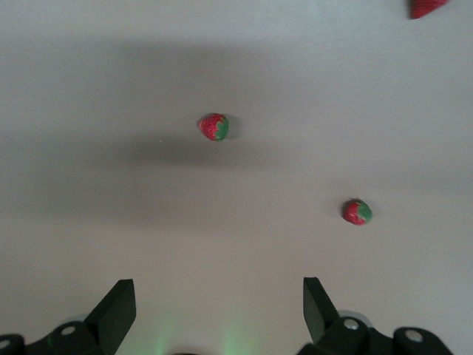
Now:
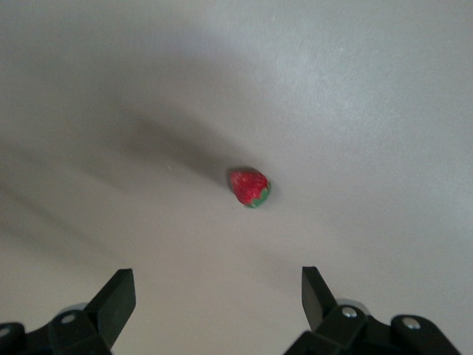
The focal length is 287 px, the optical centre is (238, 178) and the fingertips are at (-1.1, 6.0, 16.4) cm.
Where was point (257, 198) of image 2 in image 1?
[217, 131]
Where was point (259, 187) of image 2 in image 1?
[214, 123]
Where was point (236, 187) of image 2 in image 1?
[202, 131]
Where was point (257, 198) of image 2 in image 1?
[217, 131]
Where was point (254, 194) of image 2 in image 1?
[213, 129]
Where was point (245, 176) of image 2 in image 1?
[204, 120]
